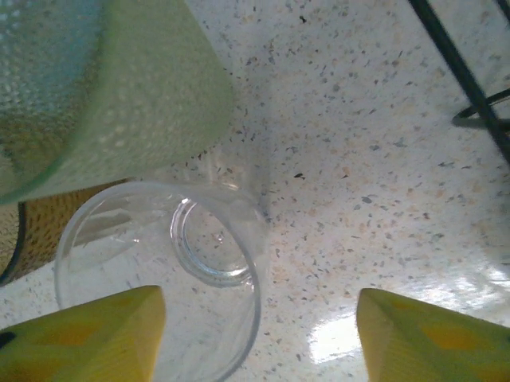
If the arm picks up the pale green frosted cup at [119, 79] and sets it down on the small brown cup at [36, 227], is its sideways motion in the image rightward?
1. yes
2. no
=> 2.
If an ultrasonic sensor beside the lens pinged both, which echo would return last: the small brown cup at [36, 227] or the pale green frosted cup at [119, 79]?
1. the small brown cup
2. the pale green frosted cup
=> 1.
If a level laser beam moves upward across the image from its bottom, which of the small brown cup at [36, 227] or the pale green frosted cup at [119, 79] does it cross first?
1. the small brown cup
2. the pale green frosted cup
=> 1.
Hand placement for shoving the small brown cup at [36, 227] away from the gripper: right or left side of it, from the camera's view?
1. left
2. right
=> 2.
